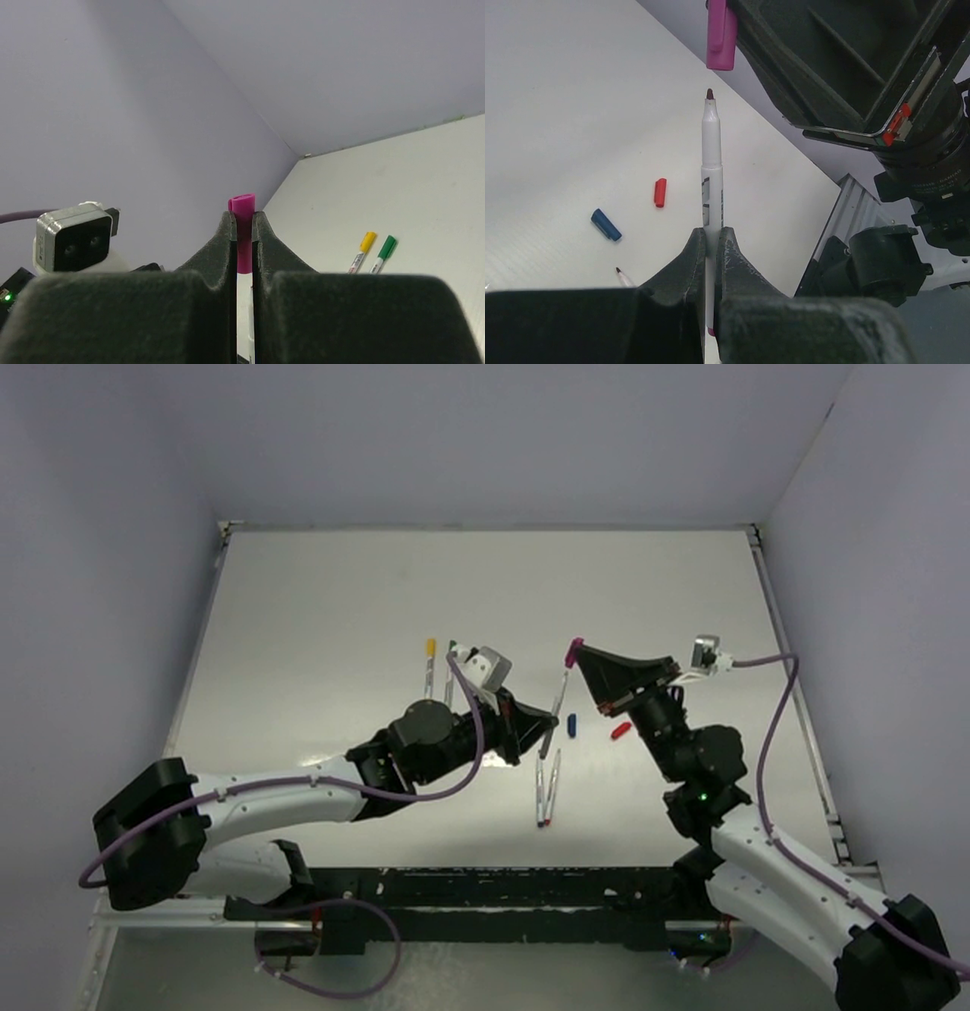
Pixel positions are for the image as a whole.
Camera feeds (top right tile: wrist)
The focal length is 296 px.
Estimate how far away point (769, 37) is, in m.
0.11
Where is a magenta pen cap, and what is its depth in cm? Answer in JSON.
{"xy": [722, 34], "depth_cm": 10.8}
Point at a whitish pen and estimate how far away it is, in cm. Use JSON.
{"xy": [711, 167], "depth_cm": 12.9}
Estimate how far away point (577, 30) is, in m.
0.50
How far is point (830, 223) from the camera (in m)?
0.54
